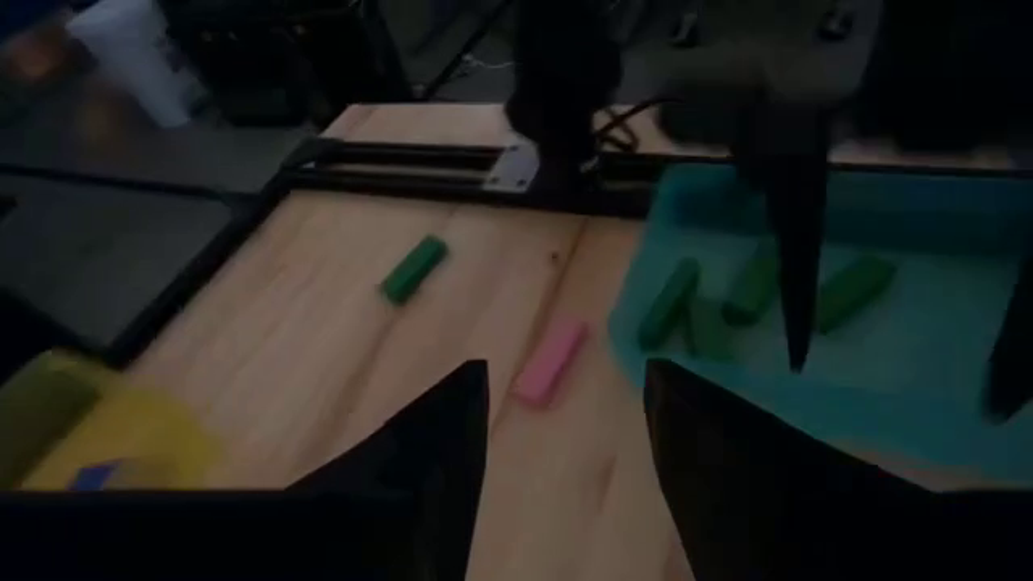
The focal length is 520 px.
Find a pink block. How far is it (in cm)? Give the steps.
Position in the image: (552, 359)
Edge pixels: (524, 406), (571, 318)
Size in the image = √((571 − 524)² + (406 − 318)²) = 100 px
Physical size ≈ 7.9 cm
Distance from the camera = focal length × physical size / size in the image = 520 × 7.9 / 100 = 41.1 cm
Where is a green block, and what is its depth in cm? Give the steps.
Position in the image: (414, 270)
Edge pixels: (387, 300), (440, 237)
Size in the image = √((440 − 387)² + (300 − 237)²) = 82 px
Physical size ≈ 7.9 cm
Distance from the camera = focal length × physical size / size in the image = 520 × 7.9 / 82 = 50.1 cm
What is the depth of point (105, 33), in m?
2.536
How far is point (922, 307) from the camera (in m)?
0.352
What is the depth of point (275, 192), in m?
0.639
